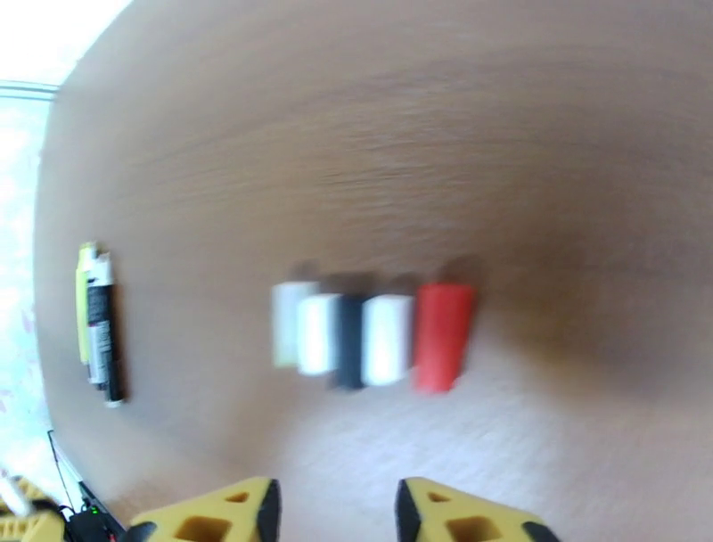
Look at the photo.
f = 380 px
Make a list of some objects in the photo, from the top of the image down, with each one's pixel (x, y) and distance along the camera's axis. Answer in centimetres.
- yellow marker: [87, 250]; 28.7 cm
- black marker: [100, 290]; 27.3 cm
- red marker cap: [444, 310]; 12.8 cm
- white marker cap: [317, 316]; 15.6 cm
- white marker cap: [387, 323]; 14.1 cm
- black marker: [348, 373]; 15.2 cm

